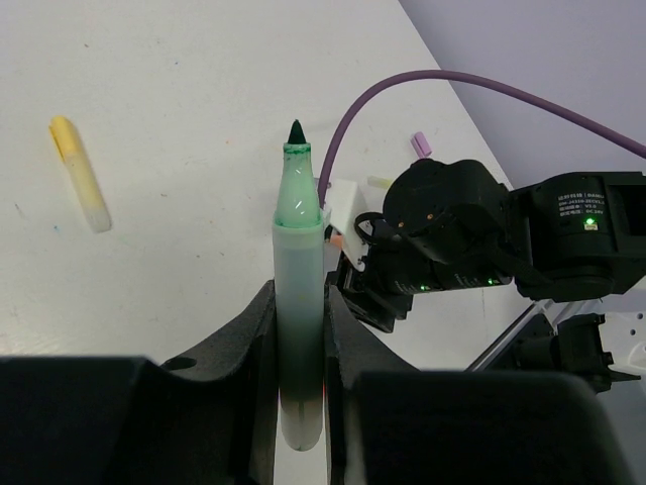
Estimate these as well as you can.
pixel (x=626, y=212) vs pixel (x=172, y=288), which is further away Looks like pixel (x=172, y=288).
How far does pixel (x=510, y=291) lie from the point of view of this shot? 0.640 m.
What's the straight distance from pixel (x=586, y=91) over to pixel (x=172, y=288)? roughly 0.707 m
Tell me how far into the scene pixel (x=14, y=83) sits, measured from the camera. I'd say 0.385 m.
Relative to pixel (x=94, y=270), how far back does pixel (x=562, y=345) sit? Pixel (x=562, y=345) is 0.139 m farther back.
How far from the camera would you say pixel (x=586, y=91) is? Maybe 0.647 m.
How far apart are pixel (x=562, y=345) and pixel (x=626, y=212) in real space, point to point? Roughly 0.310 m in a straight line.
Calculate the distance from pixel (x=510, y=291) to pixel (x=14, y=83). It comes to 0.702 m.
